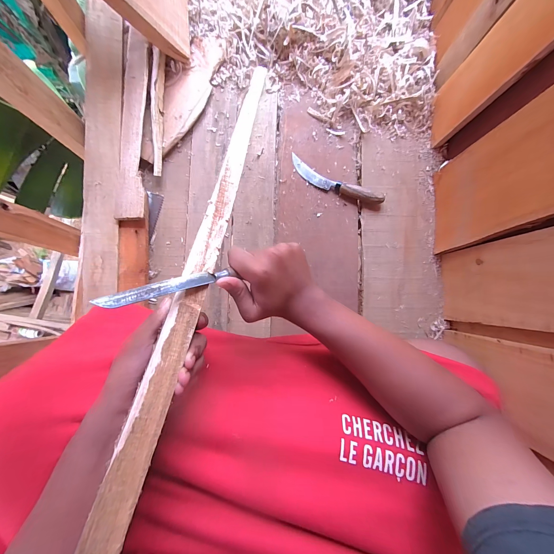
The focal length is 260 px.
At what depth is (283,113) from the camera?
1.812ft

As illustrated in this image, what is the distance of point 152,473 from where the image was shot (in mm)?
280

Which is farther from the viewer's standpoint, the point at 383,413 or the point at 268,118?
the point at 268,118

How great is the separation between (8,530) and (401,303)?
630mm

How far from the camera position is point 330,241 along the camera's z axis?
0.530 meters

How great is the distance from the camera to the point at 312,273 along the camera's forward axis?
1.738 ft

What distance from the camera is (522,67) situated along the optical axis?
359mm

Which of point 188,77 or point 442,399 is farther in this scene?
point 188,77

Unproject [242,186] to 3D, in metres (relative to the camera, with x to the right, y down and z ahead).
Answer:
(-0.073, -0.190, 0.538)

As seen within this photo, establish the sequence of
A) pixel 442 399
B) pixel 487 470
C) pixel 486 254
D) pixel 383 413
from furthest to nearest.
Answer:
pixel 486 254
pixel 383 413
pixel 442 399
pixel 487 470

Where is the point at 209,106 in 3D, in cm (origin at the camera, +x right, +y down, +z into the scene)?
(-14.4, -36.3, 54.5)

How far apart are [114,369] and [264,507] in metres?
0.236

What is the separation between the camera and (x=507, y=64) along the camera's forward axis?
1.248 feet

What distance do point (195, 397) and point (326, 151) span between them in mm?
519

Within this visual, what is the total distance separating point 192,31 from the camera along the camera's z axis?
0.539 m

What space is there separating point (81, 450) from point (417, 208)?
2.113 feet

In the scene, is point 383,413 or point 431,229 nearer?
point 383,413

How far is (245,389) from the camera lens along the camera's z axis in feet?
1.147

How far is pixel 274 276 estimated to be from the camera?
288 mm

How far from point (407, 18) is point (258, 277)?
690 millimetres

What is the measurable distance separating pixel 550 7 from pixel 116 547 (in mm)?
730

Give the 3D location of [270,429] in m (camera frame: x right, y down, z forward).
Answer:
(-0.009, 0.201, 0.337)

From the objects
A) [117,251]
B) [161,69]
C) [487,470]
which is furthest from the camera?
[161,69]
